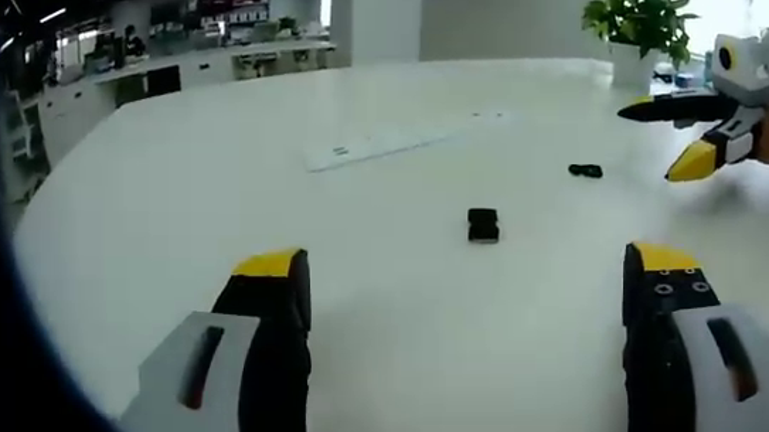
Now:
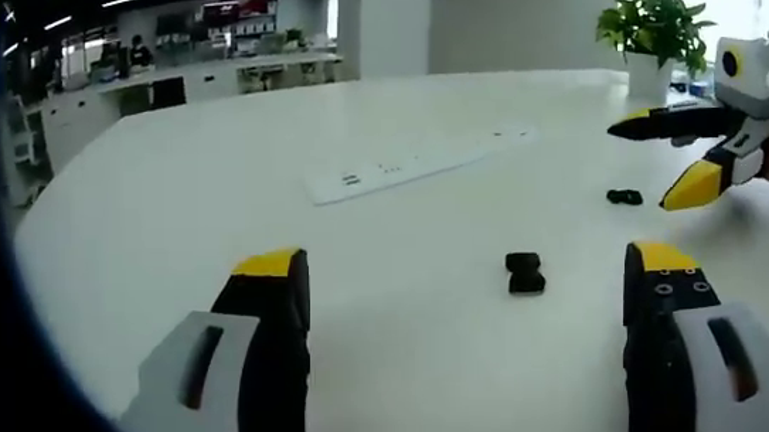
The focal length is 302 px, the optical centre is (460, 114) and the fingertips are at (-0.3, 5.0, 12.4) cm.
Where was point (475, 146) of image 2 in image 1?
[460, 125]
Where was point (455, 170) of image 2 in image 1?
[439, 143]
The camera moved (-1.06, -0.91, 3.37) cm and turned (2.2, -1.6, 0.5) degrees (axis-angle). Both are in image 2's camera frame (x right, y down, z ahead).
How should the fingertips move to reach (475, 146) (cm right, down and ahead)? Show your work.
Match in image 1: (460, 125)
Lens distortion: small
Without the rotation = (460, 125) rotated by (-2.2, 1.6, -0.5) degrees = (469, 137)
Disparity in y = 137 - 146 = -9 px, too small to triangulate
Estimated depth ≈ 35.9 cm
Right of the camera = (x - centre x) · depth / focal length = (475 - 460) · 35.9 / 302 = 1.8 cm
Down from the camera = (y - centre y) · depth / focal length = (146 - 114) · 35.9 / 302 = 3.8 cm
From the fingertips = (right, down, depth) - fingertips = (1.8, 3.8, 35.9) - (-0.3, 5.0, 12.4) = (2.1, -1.2, 23.5) cm
Would closing now pinch that exact spot? no
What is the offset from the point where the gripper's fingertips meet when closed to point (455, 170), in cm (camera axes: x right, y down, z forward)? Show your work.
Match in image 1: (439, 143)
Lens distortion: too large to triangulate
Estimated depth ≈ 29.2 cm
Right of the camera = (x - centre x) · depth / focal length = (455 - 460) · 29.2 / 302 = -0.5 cm
Down from the camera = (y - centre y) · depth / focal length = (170 - 114) · 29.2 / 302 = 5.4 cm
From the fingertips = (right, down, depth) - fingertips = (-0.5, 5.4, 29.2) - (-0.3, 5.0, 12.4) = (-0.2, 0.4, 16.8) cm
Would closing now pinch that exact spot? no
